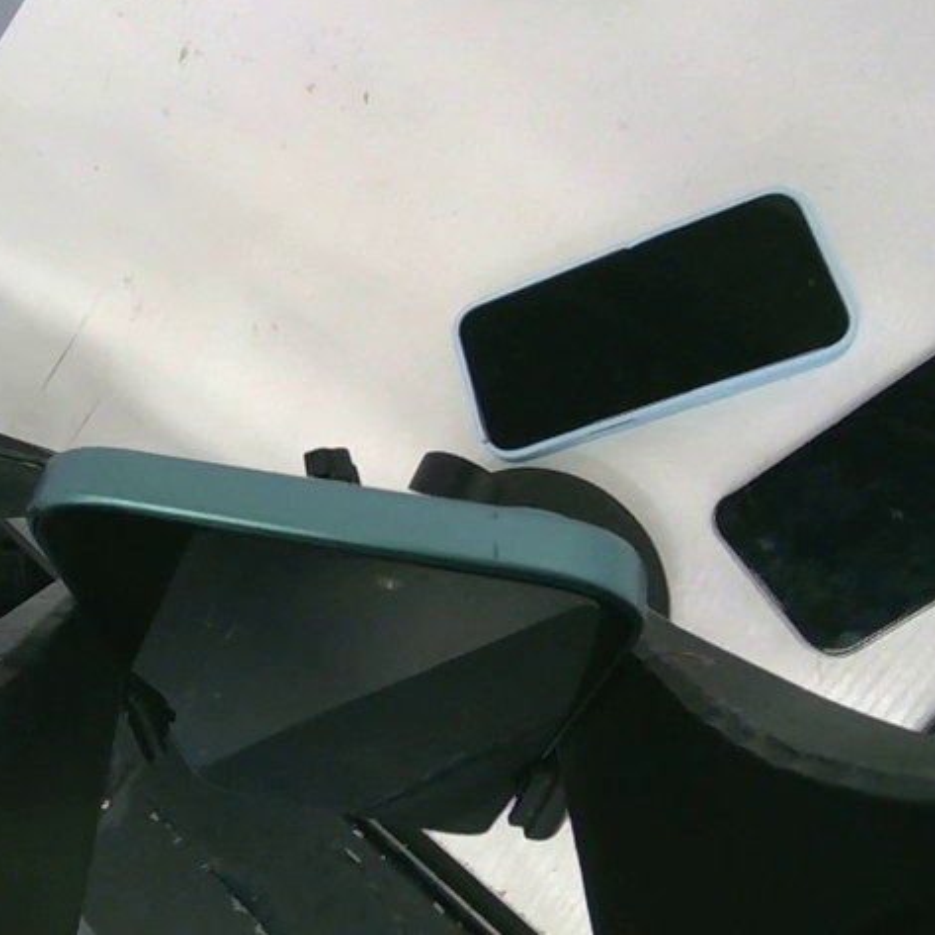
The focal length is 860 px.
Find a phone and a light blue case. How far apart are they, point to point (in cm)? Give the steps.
Phone: at (690, 317), depth: about 34.8 cm
Light blue case: at (801, 362), depth: about 32.9 cm
Offset across the image: about 4.1 cm
Depth offset = 34.8 - 32.9 = 1.9 cm
Distance = sqrt(offset across the image^2 + depth offset^2) = sqrt(4.1^2 + 1.9^2) = 4.5 cm
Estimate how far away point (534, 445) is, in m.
0.36
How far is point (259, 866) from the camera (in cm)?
38.5
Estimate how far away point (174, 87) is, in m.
0.51
